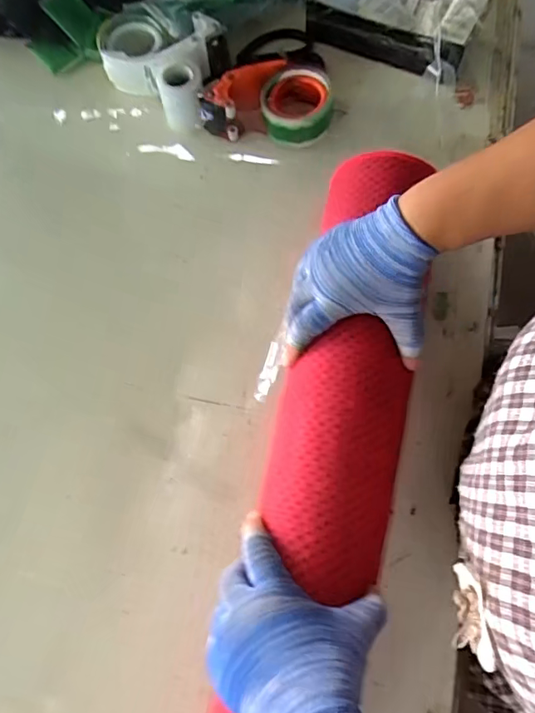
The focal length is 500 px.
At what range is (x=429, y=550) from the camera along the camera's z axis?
47.5cm

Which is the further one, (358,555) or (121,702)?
(121,702)

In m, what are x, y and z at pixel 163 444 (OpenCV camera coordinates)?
(-0.106, 0.089, 0.504)

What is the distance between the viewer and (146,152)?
1.880 feet

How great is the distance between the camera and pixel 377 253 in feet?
1.291

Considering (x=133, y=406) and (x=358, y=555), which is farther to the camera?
(x=133, y=406)

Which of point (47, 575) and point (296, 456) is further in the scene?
point (47, 575)

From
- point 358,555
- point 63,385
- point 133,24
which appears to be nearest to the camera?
point 358,555

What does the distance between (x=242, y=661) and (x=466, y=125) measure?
607 mm

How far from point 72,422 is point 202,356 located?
14.9 centimetres

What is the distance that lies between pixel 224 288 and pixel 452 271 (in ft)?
0.815

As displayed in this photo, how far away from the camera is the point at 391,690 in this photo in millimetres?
436

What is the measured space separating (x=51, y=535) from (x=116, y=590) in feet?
0.273

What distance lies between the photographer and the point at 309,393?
16.45 inches

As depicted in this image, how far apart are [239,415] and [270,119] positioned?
1.115ft

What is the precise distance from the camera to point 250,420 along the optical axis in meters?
0.506

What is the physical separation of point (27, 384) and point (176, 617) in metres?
0.279

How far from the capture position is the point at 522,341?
26.7 centimetres

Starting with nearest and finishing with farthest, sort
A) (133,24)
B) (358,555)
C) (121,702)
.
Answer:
(358,555), (121,702), (133,24)

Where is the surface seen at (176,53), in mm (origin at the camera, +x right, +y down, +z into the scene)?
(-101, -337, 550)

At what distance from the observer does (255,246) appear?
55.6 centimetres

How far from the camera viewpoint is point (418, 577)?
467 mm

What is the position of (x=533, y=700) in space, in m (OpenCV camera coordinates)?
(0.113, 0.146, 0.210)
